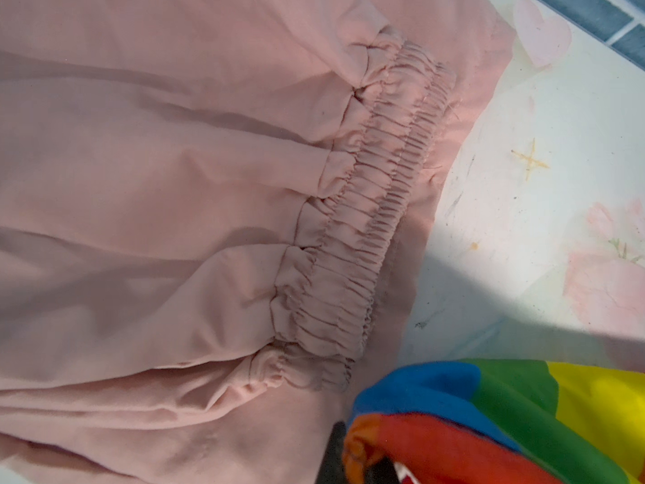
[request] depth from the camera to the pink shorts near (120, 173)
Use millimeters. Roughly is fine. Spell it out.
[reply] one hundred thirty millimetres
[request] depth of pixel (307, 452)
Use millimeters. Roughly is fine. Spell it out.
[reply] one hundred forty-four millimetres
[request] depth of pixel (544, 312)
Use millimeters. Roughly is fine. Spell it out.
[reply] one hundred eighty-seven millimetres
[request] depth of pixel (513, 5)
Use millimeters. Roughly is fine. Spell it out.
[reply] two hundred seventeen millimetres
